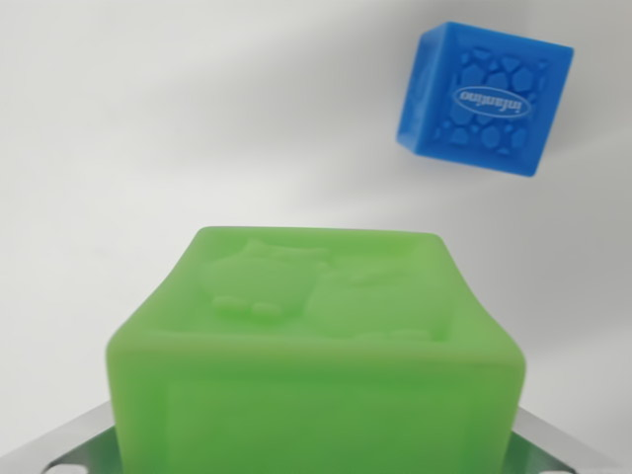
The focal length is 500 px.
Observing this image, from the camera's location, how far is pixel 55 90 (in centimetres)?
25.2

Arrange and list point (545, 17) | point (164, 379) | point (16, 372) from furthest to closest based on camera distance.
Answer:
point (16, 372), point (545, 17), point (164, 379)

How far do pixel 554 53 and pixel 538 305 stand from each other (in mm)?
143

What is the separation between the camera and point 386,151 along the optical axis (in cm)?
26.0

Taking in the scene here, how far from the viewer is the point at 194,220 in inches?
10.69

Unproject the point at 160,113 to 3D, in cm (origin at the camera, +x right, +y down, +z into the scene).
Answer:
(-8.2, -6.4, 25.5)

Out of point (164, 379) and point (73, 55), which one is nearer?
point (164, 379)

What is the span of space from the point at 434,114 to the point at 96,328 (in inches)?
8.69

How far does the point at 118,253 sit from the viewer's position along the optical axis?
277mm

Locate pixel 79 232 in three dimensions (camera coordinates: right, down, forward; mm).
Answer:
(-132, -3, 274)

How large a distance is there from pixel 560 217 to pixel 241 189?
0.172m

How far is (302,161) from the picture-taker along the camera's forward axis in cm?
26.2

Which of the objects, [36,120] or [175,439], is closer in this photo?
[175,439]

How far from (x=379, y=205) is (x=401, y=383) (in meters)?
0.203

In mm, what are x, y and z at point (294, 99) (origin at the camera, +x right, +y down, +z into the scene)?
(-14, -70, 253)

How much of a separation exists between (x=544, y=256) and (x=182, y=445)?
0.249 metres

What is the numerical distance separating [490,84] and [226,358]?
0.177 meters

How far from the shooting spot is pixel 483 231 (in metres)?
0.273

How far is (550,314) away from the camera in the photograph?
0.942ft

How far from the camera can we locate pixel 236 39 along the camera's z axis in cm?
24.5

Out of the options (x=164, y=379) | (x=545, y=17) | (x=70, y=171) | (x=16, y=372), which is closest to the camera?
(x=164, y=379)

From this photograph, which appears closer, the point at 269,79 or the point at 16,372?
the point at 269,79

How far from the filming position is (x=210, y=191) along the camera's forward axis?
267 millimetres
